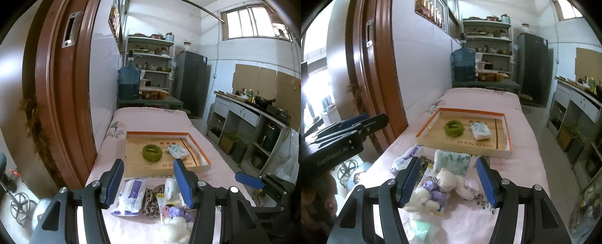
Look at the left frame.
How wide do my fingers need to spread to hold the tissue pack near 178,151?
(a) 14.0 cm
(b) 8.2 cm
b
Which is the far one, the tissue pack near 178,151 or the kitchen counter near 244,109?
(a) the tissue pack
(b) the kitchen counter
b
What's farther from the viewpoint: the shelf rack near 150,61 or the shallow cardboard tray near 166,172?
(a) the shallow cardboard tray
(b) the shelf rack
b
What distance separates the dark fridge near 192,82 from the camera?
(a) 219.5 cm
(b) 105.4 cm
a
